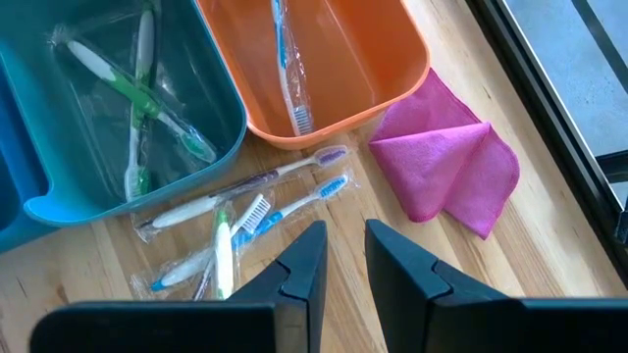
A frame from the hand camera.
Is the blue toothbrush at (328, 189) left or right of the gripper, and by how much?
Answer: Left 4 mm.
Is the green toothbrush at (194, 142) left or right of the gripper, and by how much?
1. right 105 mm
2. left 105 mm
Answer: 2
Is the magenta cloth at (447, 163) left or right of the gripper, and by how much?
1. right 104 mm
2. left 104 mm
Answer: 1
Is the orange bin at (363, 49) left or right of the gripper, and by how much?
1. left 30 mm
2. right 30 mm
Answer: 2
i need the depth for the magenta cloth
1. 287 mm
2. 516 mm
Answer: 1
If we only count the gripper's forward direction, how far is the blue toothbrush at (328, 189) from the fingertips?
1. 35 mm
2. 74 mm
3. 158 mm
Answer: 3
Would the green toothbrush at (194, 142) remain out ahead of the end effector after it moves 200 mm forward?
1. Yes
2. No
Answer: 2
